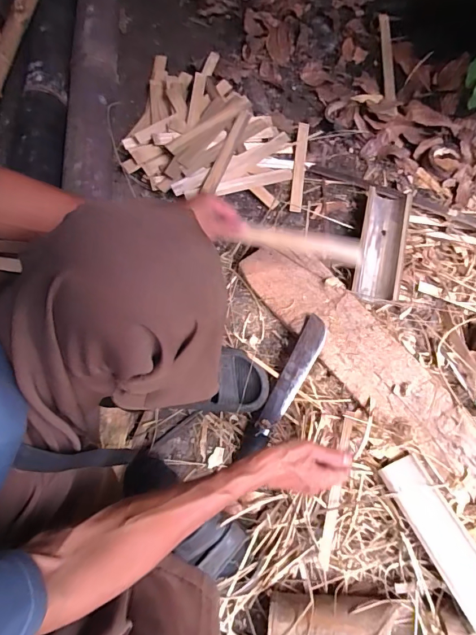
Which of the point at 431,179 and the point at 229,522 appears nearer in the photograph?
the point at 229,522

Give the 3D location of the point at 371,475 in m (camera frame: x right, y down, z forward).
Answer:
(0.205, 0.241, 0.608)

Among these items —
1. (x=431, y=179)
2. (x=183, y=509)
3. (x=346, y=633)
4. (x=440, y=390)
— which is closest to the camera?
(x=183, y=509)

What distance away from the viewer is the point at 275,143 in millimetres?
851

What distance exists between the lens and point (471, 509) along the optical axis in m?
0.584

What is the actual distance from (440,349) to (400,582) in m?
0.368

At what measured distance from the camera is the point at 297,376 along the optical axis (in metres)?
0.674

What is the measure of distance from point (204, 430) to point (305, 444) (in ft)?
0.826

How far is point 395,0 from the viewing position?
3.255 ft

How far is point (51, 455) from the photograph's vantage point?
39.6 cm

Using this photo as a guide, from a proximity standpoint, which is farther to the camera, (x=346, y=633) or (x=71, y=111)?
(x=71, y=111)

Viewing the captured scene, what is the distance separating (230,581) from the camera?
1.971 ft

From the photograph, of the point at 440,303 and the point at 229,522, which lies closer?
the point at 229,522

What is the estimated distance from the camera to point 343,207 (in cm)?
79.7

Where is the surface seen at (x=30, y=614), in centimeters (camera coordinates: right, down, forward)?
(-14.9, 21.4, 29.4)

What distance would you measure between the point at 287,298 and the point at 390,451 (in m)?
0.304

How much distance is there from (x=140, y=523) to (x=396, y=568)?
16.20 inches

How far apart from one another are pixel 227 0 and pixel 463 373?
109.4cm

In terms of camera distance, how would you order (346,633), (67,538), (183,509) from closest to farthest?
1. (67,538)
2. (183,509)
3. (346,633)

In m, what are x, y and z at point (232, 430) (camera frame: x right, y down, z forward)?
(-0.009, 0.197, 0.698)

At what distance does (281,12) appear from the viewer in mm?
1009

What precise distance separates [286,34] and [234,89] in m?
0.243

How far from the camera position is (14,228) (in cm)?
47.0
